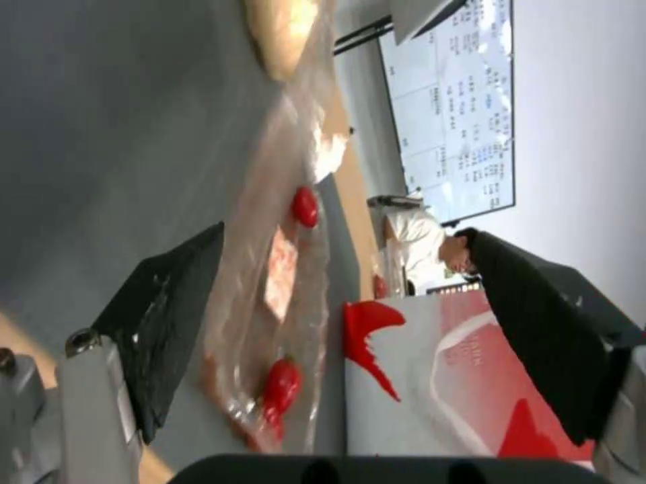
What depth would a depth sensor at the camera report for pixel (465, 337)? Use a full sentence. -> Looking through the camera, pixel (465, 337) is about 1.0 ft away.
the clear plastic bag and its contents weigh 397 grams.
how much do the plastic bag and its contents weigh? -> 397 grams
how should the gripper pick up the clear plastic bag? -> gently, so it doesn't tear
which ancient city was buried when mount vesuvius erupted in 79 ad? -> pompeii was buried in that eruption, along with nearby towns like herculaneum.
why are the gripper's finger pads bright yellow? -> they're not yellow, they're black
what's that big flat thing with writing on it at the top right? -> it's a whiteboard covered in writing.
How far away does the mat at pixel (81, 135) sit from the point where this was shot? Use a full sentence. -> In camera coordinates, the mat at pixel (81, 135) has a depth of 0.4 ft.
